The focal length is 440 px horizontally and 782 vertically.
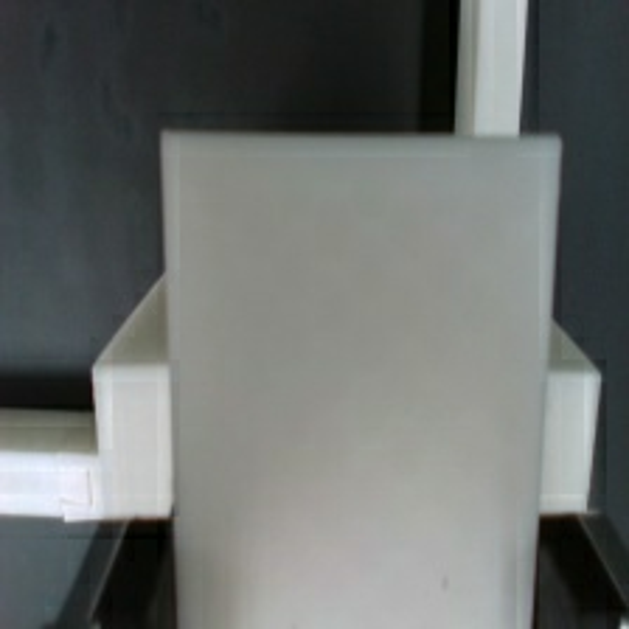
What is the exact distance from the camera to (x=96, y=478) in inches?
8.91

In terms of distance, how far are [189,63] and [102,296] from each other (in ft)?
0.282

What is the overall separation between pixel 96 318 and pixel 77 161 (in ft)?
0.157

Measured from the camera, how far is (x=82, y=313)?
243mm

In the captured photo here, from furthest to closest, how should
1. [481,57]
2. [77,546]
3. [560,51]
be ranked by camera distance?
[77,546], [560,51], [481,57]

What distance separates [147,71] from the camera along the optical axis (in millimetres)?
223

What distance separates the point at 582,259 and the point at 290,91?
0.162 m

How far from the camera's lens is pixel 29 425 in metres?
0.238

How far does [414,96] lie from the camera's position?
0.736ft

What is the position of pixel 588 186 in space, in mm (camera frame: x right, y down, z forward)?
(140, -36, 231)

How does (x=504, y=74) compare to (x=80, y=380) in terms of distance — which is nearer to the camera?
(x=504, y=74)

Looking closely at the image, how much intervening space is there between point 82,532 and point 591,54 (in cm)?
31.3

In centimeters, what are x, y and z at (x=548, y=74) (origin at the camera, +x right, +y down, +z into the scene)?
(11.5, -6.6, 22.2)

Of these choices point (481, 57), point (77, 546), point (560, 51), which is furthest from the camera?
point (77, 546)

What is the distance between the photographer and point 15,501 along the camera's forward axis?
0.229m

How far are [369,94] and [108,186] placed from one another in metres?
0.138

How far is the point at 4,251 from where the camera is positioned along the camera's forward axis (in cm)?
23.8

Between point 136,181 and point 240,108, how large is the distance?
0.194 feet

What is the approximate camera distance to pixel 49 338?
245mm

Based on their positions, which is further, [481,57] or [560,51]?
[560,51]

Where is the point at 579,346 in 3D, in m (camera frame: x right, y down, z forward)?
(0.143, 0.012, 0.245)

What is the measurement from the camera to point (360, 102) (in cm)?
22.5
